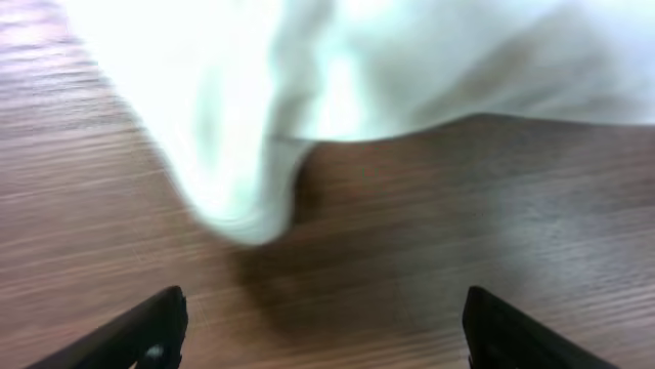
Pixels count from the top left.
how do i move the hand so it points straight at the white cloth seen at [306, 92], left/right and up/down
(Unit: cm) Round it. -> left by 1 / up by 5
